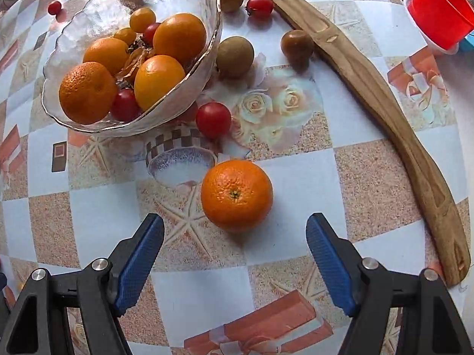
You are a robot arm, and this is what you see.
1. Check whether the orange at x=236, y=194 measures more than 8 cm from side to side. (yes/no)
No
2. Please work out how wide the red tomato at x=213, y=118 is. Give it in cm. Reply in plain English.
Best guess: 2.1 cm.
3. Which is at less depth: the orange at x=236, y=194 or the wooden strip? Reply in plain English.
Going with the orange.
